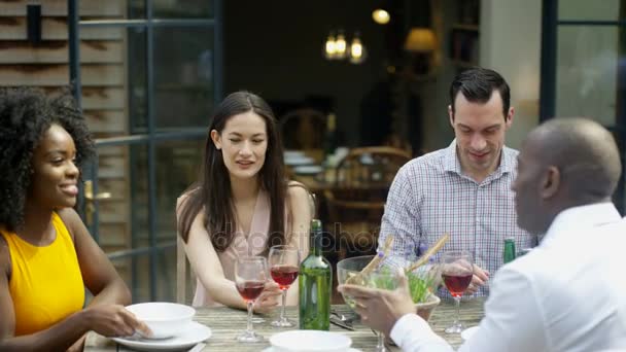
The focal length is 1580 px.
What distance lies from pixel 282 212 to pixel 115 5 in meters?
2.10

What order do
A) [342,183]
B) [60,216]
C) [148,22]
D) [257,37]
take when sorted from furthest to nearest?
[257,37] → [342,183] → [148,22] → [60,216]

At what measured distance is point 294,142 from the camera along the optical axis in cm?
1601

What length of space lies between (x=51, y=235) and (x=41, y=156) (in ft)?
1.05

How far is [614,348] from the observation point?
2.80 m

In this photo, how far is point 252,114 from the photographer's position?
476cm

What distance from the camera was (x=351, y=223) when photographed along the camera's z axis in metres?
9.70

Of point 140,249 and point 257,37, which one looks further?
point 257,37

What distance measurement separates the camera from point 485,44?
406 inches

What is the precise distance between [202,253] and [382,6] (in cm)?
1239

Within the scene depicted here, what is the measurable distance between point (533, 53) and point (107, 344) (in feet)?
21.6

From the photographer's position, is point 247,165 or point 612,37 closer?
point 247,165

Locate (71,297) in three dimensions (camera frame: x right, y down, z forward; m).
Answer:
(-0.61, 0.31, 3.96)

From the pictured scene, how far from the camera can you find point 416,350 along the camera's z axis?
10.2ft

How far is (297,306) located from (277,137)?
72 cm

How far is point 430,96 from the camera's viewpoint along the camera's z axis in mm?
14279

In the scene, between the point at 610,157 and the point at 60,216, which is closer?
the point at 610,157

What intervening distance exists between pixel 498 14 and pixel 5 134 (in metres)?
6.64

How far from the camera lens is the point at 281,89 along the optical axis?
692 inches

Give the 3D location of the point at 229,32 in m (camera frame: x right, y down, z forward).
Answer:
(-0.93, -1.60, 17.52)

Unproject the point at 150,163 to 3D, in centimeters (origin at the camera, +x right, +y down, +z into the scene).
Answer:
(-71, -6, 689)

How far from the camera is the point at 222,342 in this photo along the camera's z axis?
3680 millimetres

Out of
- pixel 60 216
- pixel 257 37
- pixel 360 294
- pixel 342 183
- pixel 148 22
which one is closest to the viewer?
pixel 360 294
